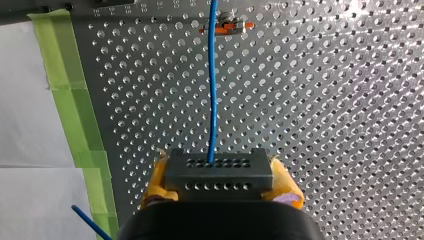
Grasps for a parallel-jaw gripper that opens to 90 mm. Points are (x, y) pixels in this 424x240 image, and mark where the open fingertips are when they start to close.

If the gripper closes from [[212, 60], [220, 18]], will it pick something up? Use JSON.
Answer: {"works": false, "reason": "finger_hits_object"}

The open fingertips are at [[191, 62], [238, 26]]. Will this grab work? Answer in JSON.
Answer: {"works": false, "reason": "finger_hits_object"}

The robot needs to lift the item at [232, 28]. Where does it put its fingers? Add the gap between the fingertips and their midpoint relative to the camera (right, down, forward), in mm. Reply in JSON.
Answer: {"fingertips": [[198, 27], [233, 52]], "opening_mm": 34, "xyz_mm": [2, -71, 241]}

